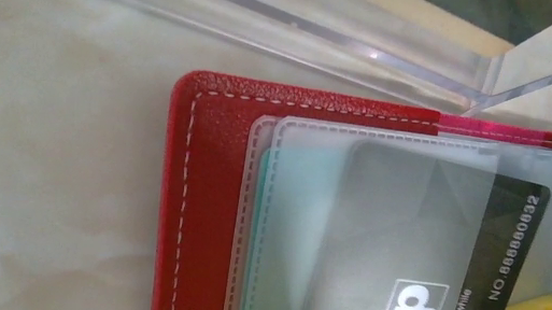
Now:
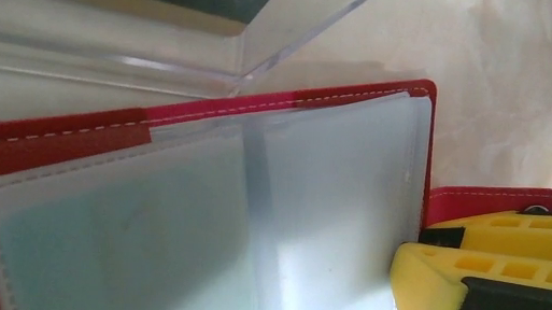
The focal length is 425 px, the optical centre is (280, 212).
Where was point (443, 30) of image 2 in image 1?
out of view
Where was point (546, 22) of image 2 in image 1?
out of view
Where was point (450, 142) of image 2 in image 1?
out of view
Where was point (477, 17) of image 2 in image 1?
out of view
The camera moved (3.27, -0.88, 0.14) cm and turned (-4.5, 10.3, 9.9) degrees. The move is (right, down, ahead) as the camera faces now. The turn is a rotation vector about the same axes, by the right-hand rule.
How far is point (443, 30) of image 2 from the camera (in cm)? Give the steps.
Match in image 1: out of view, so can't triangulate
Depth ≈ 14.5 cm
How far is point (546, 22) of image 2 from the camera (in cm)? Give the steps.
Match in image 1: out of view, so can't triangulate
Depth ≈ 18.0 cm
